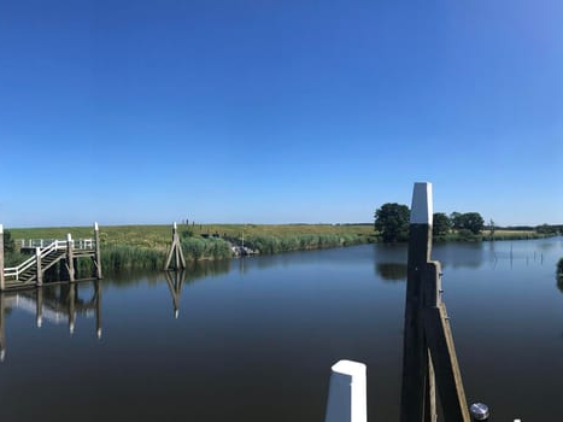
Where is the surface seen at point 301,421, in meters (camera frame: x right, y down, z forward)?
(0.35, 3.45, 6.87)

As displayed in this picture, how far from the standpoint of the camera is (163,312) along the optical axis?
1526 centimetres

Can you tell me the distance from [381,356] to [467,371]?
2006 millimetres

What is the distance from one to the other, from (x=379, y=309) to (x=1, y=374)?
1120 centimetres

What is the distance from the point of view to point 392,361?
955 centimetres

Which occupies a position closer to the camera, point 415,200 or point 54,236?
point 415,200

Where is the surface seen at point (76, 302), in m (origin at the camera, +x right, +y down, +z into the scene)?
(-8.11, 3.64, 17.63)

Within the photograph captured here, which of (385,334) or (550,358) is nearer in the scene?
(550,358)

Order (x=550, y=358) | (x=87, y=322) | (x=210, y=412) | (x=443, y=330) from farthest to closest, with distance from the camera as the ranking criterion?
(x=87, y=322) > (x=550, y=358) > (x=210, y=412) > (x=443, y=330)

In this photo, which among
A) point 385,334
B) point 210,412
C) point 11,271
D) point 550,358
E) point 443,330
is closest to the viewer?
point 443,330

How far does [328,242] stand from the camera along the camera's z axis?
53129mm

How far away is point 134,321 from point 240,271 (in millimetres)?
13090

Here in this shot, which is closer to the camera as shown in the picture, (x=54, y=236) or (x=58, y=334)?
(x=58, y=334)

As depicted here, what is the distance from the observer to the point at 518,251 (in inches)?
1883

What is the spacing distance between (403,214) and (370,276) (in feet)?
169

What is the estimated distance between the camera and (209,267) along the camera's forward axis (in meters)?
29.6

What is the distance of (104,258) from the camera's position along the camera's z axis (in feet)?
86.3

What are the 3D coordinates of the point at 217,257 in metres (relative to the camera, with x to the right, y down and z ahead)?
(-5.02, 3.73, 34.23)

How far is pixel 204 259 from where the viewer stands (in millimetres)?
33282

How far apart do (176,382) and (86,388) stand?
1683 mm

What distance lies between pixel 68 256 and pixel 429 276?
2316 cm

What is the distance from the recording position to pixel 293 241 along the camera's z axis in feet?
151

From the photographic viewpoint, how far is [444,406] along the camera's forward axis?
2.88 metres
